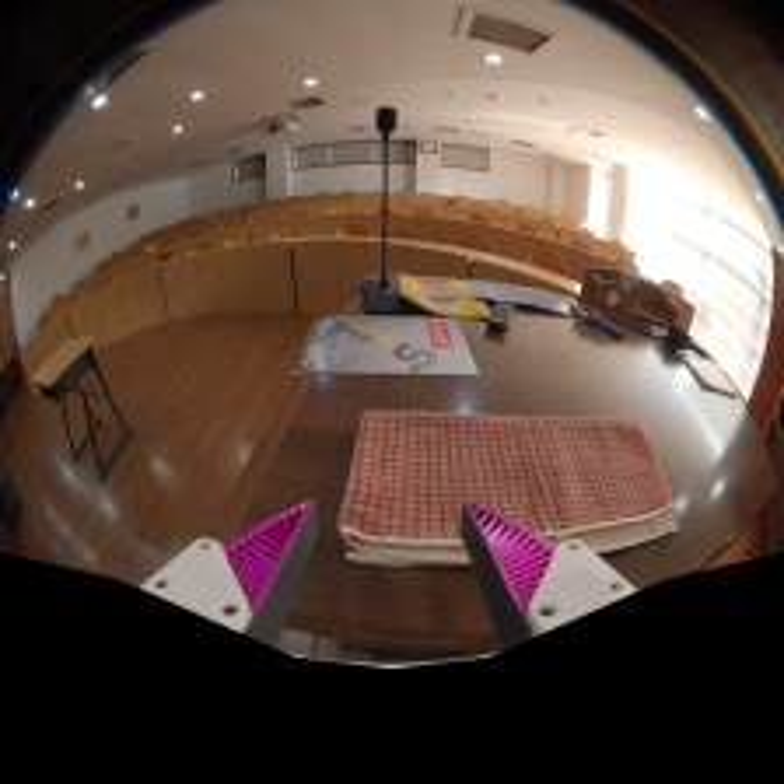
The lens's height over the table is 248 mm.
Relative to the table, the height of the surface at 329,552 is 0 mm.
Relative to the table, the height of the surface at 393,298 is 25 mm.
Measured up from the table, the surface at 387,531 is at 18 mm.
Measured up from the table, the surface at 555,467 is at 15 mm.
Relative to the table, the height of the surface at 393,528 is 18 mm.
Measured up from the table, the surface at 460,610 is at 0 mm.
